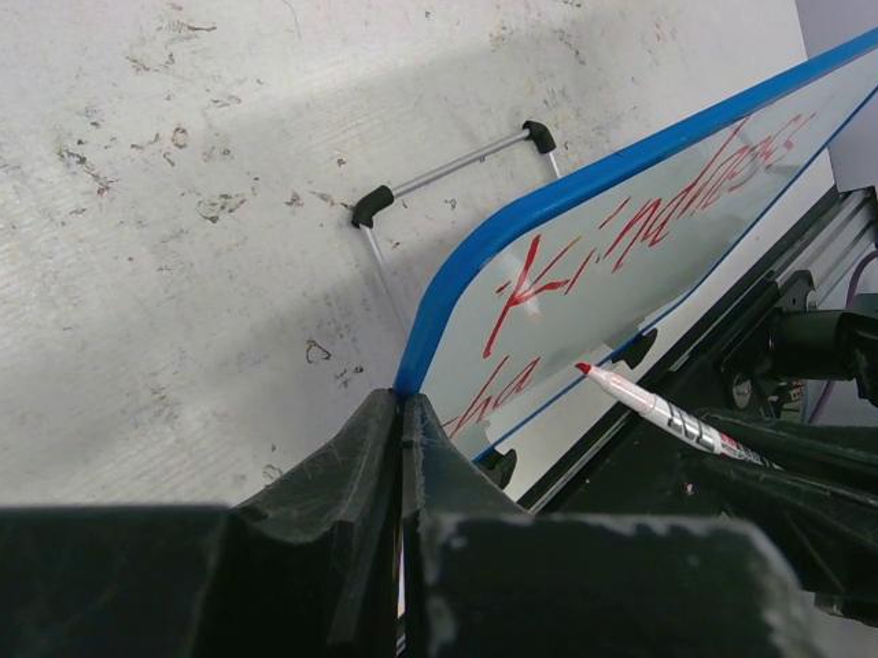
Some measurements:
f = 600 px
1. Reading the photo as a north-up map, which of the thin metal bar located at x=520, y=136 or the marker located at x=641, y=400 would you reach first when walking in from its northern edge?
The thin metal bar.
2. In a depth map from this camera where larger values mean farther, would the marker located at x=641, y=400 have a smaller value than the thin metal bar located at x=520, y=136?
Yes.
3. In top-left-origin pixel coordinates, would checking whether the y of the marker located at x=641, y=400 is below the y of the thin metal bar located at x=520, y=136 numerically return true?
No.
4. To look directly at the marker located at x=641, y=400, should a person sharing the camera's viewpoint turn left or right?
Right.
